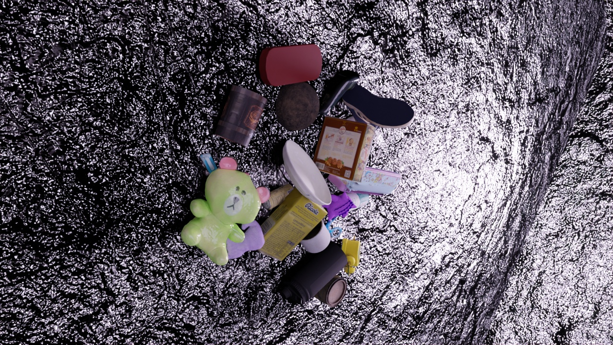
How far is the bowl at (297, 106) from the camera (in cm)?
105.1
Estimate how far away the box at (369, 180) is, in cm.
124.7
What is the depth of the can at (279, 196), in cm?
107.7
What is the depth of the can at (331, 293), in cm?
128.0
